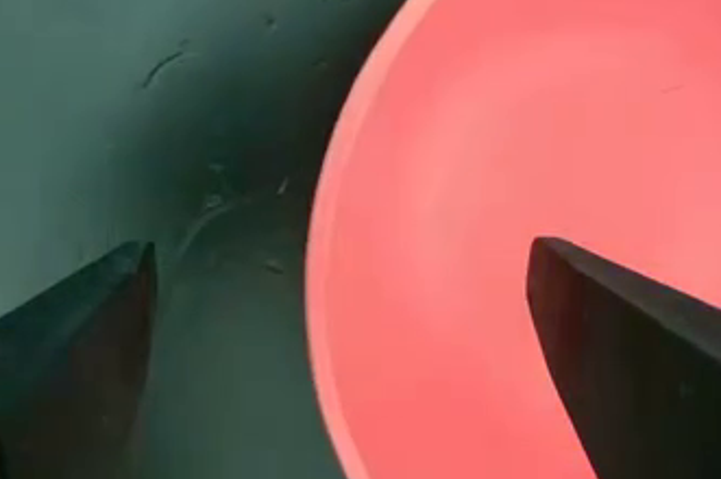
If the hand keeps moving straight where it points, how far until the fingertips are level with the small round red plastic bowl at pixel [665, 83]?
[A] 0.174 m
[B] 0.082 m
B
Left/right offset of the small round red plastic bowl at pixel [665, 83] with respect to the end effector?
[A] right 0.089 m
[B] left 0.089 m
A
